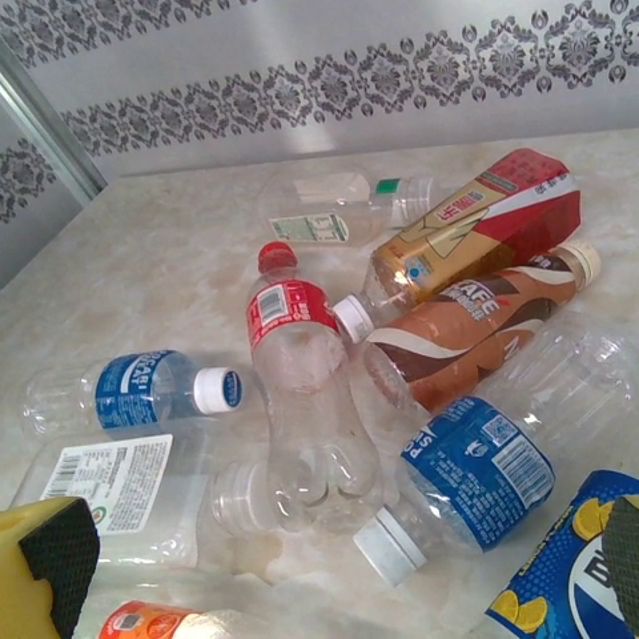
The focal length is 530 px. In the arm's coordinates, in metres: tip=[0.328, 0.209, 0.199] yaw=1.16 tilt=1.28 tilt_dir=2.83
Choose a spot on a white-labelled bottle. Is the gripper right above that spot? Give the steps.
White-labelled bottle: at (123, 486)
Going straight down, the gripper lands: below the picture
Offset right in the picture ≈ -0.184 m
Offset up in the picture ≈ 0.111 m
Picture right, in the arm's axes = (cos(yaw), sin(yaw)) = (cos(1.16), sin(1.16)) = (0.399, 0.917)
Picture up, in the arm's axes = (-sin(yaw), cos(yaw)) = (-0.917, 0.399)
Move = offset right · picture right + offset up · picture up = -0.184 · (0.399, 0.917) + 0.111 · (-0.917, 0.399) = (-0.175, -0.124) m
New position = tip + move = (0.328, 0.209) + (-0.175, -0.124) = (0.153, 0.085) m
Distance to move = √((-0.175)² + (-0.124)²) = 0.214 m
Lined up (within 0.02 m)? 0.214 ≥ 0.02, so no
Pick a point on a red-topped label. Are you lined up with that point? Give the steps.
Red-topped label: at (495, 213)
Going straight down, the gripper lands: below the picture
Offset right in the picture ≈ 0.060 m
Offset up in the picture ≈ 0.251 m
Picture right, in the arm's axes = (cos(yaw), sin(yaw)) = (cos(1.16), sin(1.16)) = (0.399, 0.917)
Picture up, in the arm's axes = (-sin(yaw), cos(yaw)) = (-0.917, 0.399)
Move = offset right · picture right + offset up · picture up = 0.060 · (0.399, 0.917) + 0.251 · (-0.917, 0.399) = (-0.206, 0.155) m
New position = tip + move = (0.328, 0.209) + (-0.206, 0.155) = (0.122, 0.364) m
Distance to move = √((-0.206)² + 0.155²) = 0.258 m
Lined up (within 0.02 m)? 0.258 ≥ 0.02, so no
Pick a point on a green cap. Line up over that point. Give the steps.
Green cap: at (388, 187)
Going straight down, the gripper lands: below the picture
Offset right in the picture ≈ -0.010 m
Offset up in the picture ≈ 0.343 m
Picture right, in the arm's axes = (cos(yaw), sin(yaw)) = (cos(1.16), sin(1.16)) = (0.399, 0.917)
Picture up, in the arm's axes = (-sin(yaw), cos(yaw)) = (-0.917, 0.399)
Move = offset right · picture right + offset up · picture up = -0.010 · (0.399, 0.917) + 0.343 · (-0.917, 0.399) = (-0.319, 0.128) m
New position = tip + move = (0.328, 0.209) + (-0.319, 0.128) = (0.009, 0.337) m
Distance to move = √((-0.319)² + 0.128²) = 0.344 m
Already lined up (within 0.02 m)? 0.344 ≥ 0.02, so no
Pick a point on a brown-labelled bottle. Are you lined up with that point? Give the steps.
Brown-labelled bottle: at (482, 313)
Going straight down, the gripper lands: below the picture
Offset right in the picture ≈ 0.035 m
Offset up in the picture ≈ 0.176 m
Picture right, in the arm's axes = (cos(yaw), sin(yaw)) = (cos(1.16), sin(1.16)) = (0.399, 0.917)
Picture up, in the arm's axes = (-sin(yaw), cos(yaw)) = (-0.917, 0.399)
Move = offset right · picture right + offset up · picture up = 0.035 · (0.399, 0.917) + 0.176 · (-0.917, 0.399) = (-0.147, 0.102) m
New position = tip + move = (0.328, 0.209) + (-0.147, 0.102) = (0.181, 0.311) m
Distance to move = √((-0.147)² + 0.102²) = 0.179 m
Lined up (within 0.02 m)? 0.179 ≥ 0.02, so no
